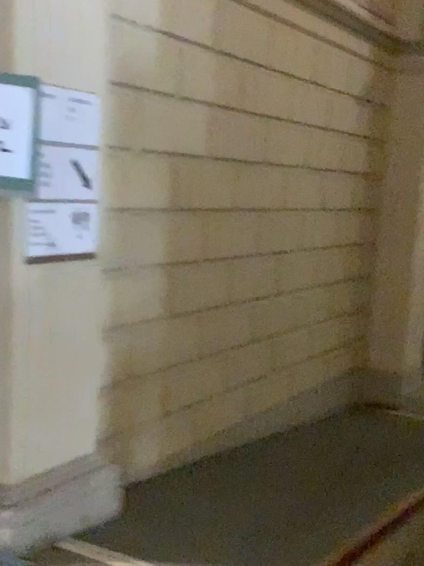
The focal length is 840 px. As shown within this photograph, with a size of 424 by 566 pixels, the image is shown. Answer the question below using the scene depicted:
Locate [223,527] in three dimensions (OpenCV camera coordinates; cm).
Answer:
(5, 111, 378)

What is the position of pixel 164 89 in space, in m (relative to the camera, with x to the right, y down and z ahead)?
(-0.24, -0.96, 4.26)

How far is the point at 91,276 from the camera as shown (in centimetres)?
368

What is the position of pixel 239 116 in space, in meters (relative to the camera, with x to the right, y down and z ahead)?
(0.16, -0.95, 4.91)

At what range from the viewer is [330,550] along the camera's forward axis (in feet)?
11.9

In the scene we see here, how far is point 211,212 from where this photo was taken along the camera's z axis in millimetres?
4787

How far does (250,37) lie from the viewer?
496 centimetres

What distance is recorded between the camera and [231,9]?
476cm

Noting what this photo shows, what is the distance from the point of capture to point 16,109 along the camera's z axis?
2.87m

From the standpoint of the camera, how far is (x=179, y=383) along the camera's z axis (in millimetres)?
4659

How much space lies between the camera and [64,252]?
3.46 metres

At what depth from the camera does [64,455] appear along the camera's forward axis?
142 inches
